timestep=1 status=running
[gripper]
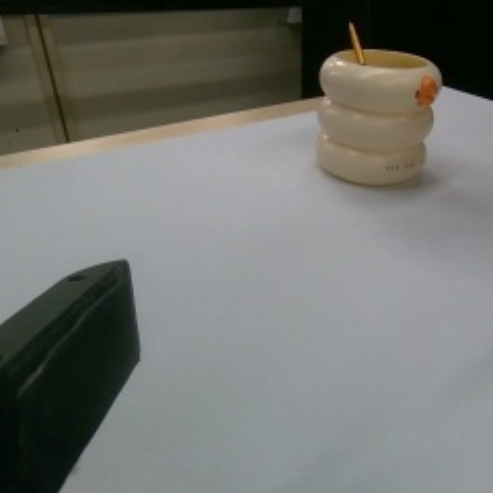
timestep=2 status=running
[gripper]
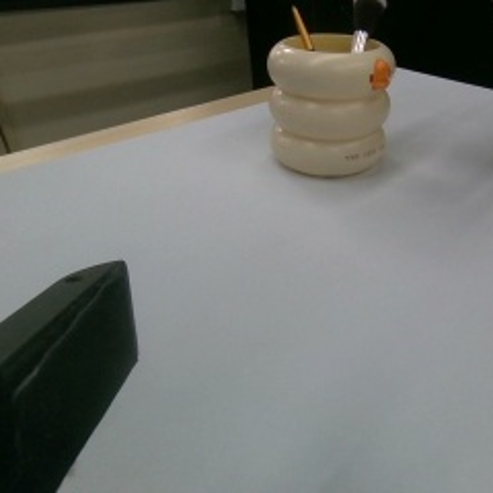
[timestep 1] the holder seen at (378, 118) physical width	3.7 inches
